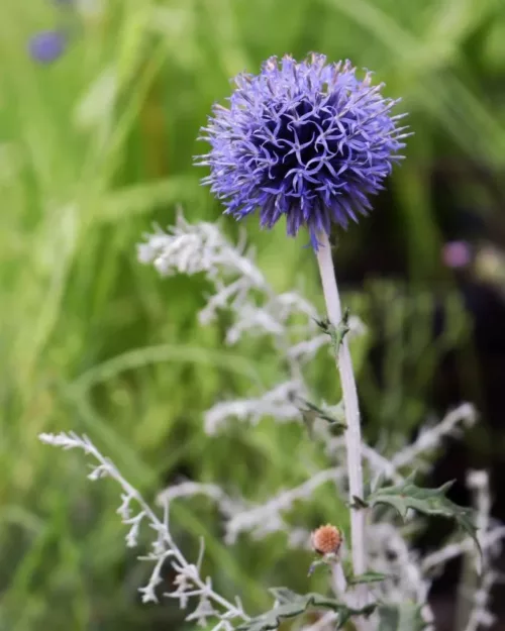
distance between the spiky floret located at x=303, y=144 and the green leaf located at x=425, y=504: 7.5 centimetres
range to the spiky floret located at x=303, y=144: 25.1 centimetres
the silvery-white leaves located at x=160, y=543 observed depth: 26.6 centimetres
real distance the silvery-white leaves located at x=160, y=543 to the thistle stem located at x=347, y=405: 4.9 centimetres
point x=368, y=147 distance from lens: 25.0 centimetres
